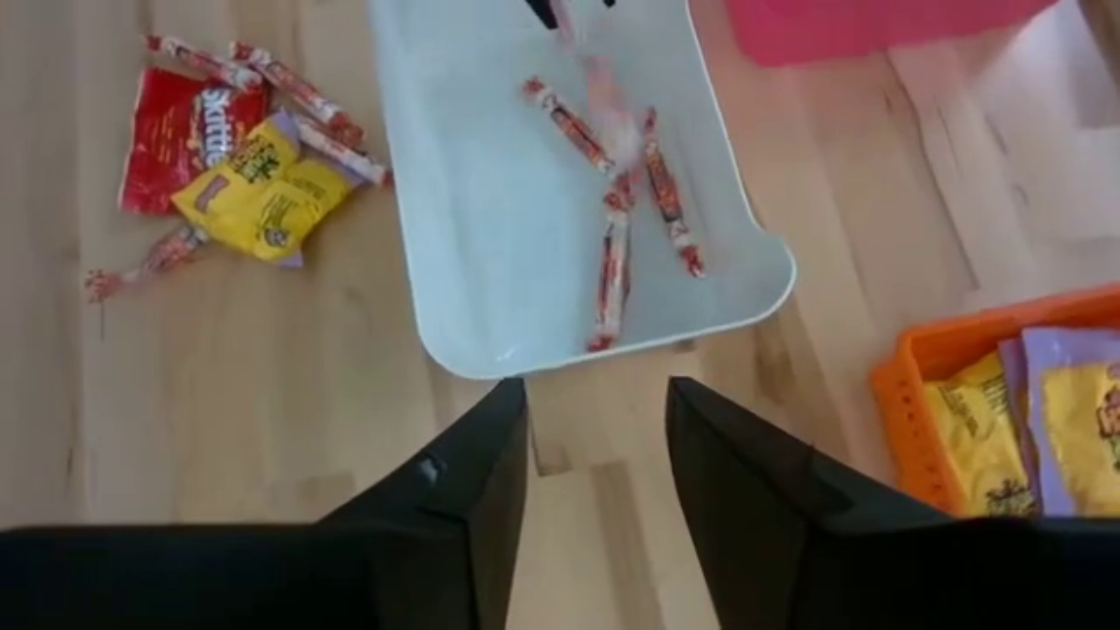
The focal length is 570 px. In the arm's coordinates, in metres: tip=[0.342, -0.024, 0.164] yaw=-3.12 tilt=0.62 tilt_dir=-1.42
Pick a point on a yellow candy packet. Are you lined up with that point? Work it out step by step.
Yellow candy packet: at (263, 198)
Spot straight below the gripper: (611, 441)
Offset right in the image: about -0.166 m
Offset up in the image: about 0.114 m
Image right, in the arm's axes = (cos(yaw), sin(yaw)) = (cos(-3.12), sin(-3.12)) = (-1.000, -0.022)
Image up, in the arm's axes = (-sin(yaw), cos(yaw)) = (0.022, -1.000)
Move = offset right * image right + offset up * image up = -0.166 * (-1.000, -0.022) + 0.114 * (0.022, -1.000) = (0.169, -0.110) m
Goal = tip + move = (0.342, -0.024) + (0.169, -0.110) = (0.511, -0.134) m
Length of the move = sqrt(0.169^2 + (-0.110)^2) = 0.202 m
Lined up (within 0.02 m)? 0.202 >= 0.02, so no
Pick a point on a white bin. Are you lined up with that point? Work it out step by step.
White bin: at (499, 189)
Spot straight below the gripper: (611, 441)
Offset right in the image: about -0.055 m
Offset up in the image: about 0.127 m
Image right, in the arm's axes = (cos(yaw), sin(yaw)) = (cos(-3.12), sin(-3.12)) = (-1.000, -0.022)
Image up, in the arm's axes = (-sin(yaw), cos(yaw)) = (0.022, -1.000)
Move = offset right * image right + offset up * image up = -0.055 * (-1.000, -0.022) + 0.127 * (0.022, -1.000) = (0.058, -0.126) m
Goal = tip + move = (0.342, -0.024) + (0.058, -0.126) = (0.400, -0.150) m
Length of the move = sqrt(0.058^2 + (-0.126)^2) = 0.139 m
Lined up (within 0.02 m)? 0.139 >= 0.02, so no
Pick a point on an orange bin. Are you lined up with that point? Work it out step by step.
Orange bin: at (942, 347)
Spot straight below the gripper: (611, 441)
Offset right in the image: about 0.139 m
Offset up in the image: about 0.036 m
Image right, in the arm's axes = (cos(yaw), sin(yaw)) = (cos(-3.12), sin(-3.12)) = (-1.000, -0.022)
Image up, in the arm's axes = (-sin(yaw), cos(yaw)) = (0.022, -1.000)
Move = offset right * image right + offset up * image up = 0.139 * (-1.000, -0.022) + 0.036 * (0.022, -1.000) = (-0.138, -0.039) m
Goal = tip + move = (0.342, -0.024) + (-0.138, -0.039) = (0.204, -0.063) m
Length of the move = sqrt((-0.138)^2 + (-0.039)^2) = 0.143 m
Lined up (within 0.02 m)? 0.143 >= 0.02, so no
